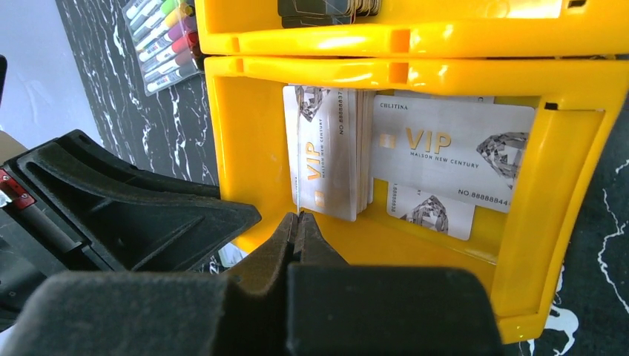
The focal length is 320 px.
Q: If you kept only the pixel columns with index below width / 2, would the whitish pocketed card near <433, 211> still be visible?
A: no
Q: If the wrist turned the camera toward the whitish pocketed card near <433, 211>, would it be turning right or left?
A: right
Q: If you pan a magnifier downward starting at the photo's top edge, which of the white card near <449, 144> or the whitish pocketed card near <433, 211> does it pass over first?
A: the white card
